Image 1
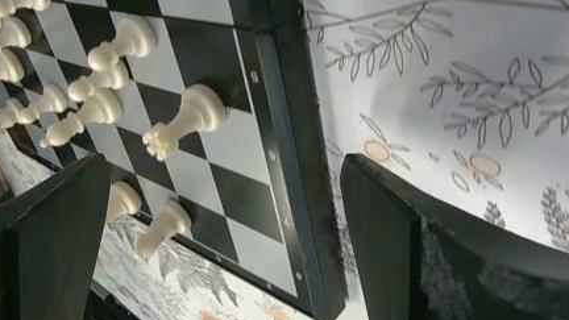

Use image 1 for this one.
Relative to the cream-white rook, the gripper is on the right.
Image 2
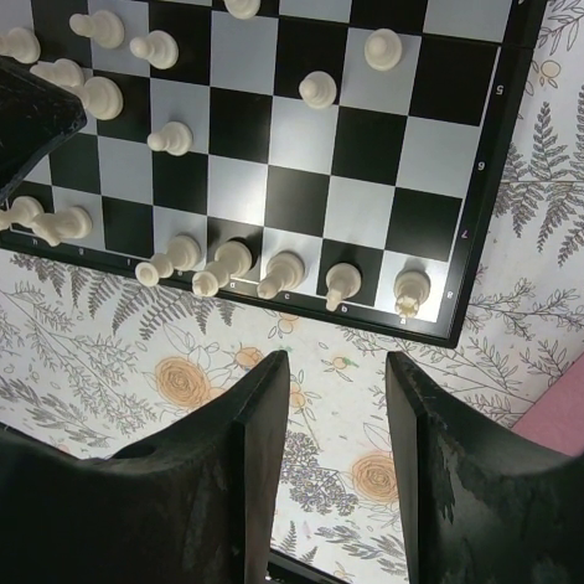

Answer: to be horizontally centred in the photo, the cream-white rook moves right.
